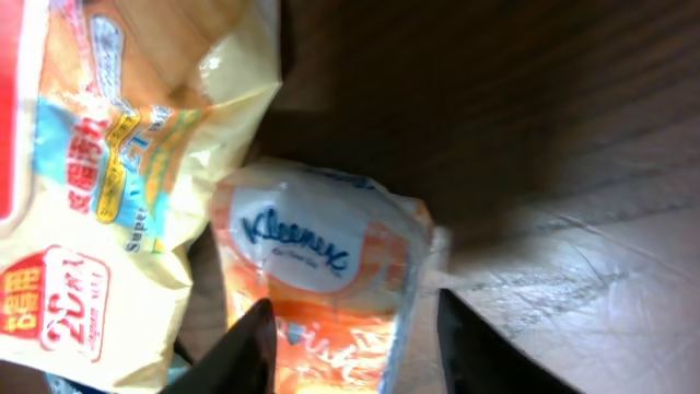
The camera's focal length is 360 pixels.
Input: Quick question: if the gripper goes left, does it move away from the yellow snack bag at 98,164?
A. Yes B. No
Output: B
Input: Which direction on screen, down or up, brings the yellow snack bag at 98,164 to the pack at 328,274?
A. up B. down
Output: B
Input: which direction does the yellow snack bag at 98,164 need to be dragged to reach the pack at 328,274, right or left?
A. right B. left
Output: A
